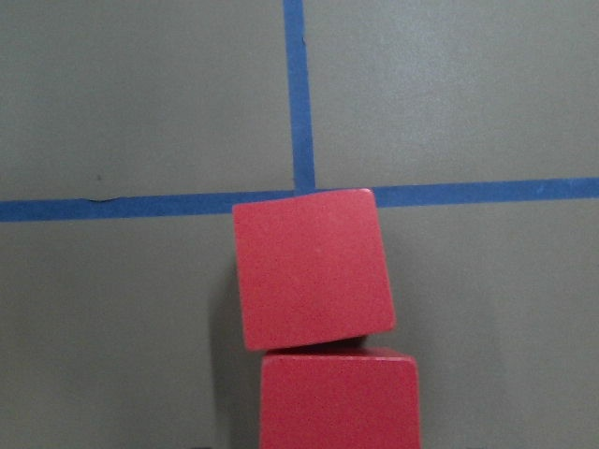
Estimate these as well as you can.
Operator: Which of the blue tape grid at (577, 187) or the block at (313, 266) would a right-to-left scan of the image pass over second?
Robot: The block.
Operator: Moving your eyes downward from the top of the picture, which do you hit first: the block at (313, 266) or the blue tape grid?
Robot: The blue tape grid.
Operator: Reading the picture like a line of English text, which of the blue tape grid or the block at (313, 266) would you reach first?
Robot: The block.
